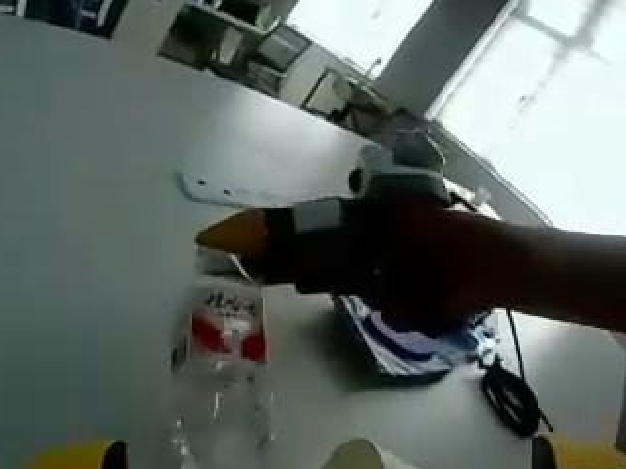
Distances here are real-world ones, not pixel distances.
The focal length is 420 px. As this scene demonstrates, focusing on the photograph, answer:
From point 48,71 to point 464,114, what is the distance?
2850mm

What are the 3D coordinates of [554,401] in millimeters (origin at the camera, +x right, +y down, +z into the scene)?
(403, 274, 564)

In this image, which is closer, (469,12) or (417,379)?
(417,379)

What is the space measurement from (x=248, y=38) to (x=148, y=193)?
11.240 ft

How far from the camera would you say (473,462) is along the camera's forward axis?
0.34 metres

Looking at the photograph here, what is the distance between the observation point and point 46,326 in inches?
8.75

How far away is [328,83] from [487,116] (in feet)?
4.32

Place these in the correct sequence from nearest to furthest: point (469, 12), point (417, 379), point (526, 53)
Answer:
point (417, 379), point (526, 53), point (469, 12)

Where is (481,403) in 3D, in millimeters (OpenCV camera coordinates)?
(204, 202, 440)

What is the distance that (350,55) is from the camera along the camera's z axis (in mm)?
3670

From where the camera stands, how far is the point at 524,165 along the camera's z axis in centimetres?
247.0

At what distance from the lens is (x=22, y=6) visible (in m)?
1.63

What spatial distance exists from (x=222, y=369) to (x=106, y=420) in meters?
0.08

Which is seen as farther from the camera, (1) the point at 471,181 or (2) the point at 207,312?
(1) the point at 471,181

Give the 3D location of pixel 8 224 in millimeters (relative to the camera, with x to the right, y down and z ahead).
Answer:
(-241, -12, 262)

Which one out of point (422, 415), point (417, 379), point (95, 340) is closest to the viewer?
point (95, 340)

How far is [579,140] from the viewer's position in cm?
220.0

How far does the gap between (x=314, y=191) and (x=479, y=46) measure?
8.994ft

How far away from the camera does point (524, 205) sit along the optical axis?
2.40m

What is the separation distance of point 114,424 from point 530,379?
61.5cm

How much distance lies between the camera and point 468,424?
38.9cm

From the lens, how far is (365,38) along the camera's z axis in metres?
3.57

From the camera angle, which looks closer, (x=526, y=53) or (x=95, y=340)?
(x=95, y=340)
